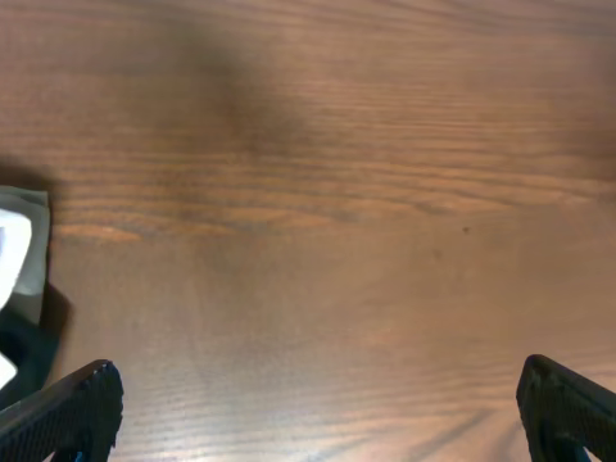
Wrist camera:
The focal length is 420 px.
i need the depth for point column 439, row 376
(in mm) about 361mm
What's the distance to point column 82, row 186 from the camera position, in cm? about 32.9cm
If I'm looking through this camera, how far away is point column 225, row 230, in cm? about 34.6cm
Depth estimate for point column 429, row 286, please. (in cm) about 37.4cm
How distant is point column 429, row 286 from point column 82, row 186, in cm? about 30.3cm
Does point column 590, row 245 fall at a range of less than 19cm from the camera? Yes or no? no
